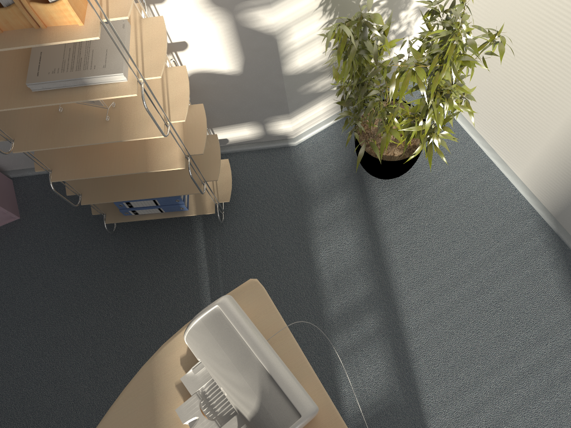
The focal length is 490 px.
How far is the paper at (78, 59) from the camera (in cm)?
152.5
